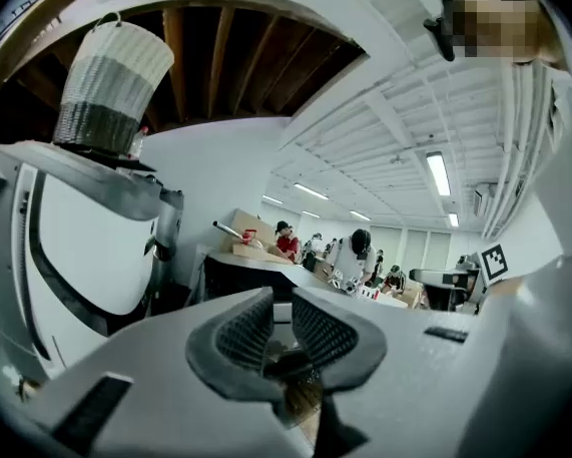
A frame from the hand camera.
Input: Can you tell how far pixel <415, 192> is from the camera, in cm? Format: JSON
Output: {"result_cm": 284.1}
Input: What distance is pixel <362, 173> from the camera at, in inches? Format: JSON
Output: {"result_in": 116.7}
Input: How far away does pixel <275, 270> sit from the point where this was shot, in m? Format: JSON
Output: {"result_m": 0.717}
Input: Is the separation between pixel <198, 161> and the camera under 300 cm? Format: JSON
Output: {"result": true}
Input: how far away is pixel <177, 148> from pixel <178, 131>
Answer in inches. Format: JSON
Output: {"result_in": 7.3}
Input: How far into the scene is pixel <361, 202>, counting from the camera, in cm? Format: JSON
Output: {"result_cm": 453.2}
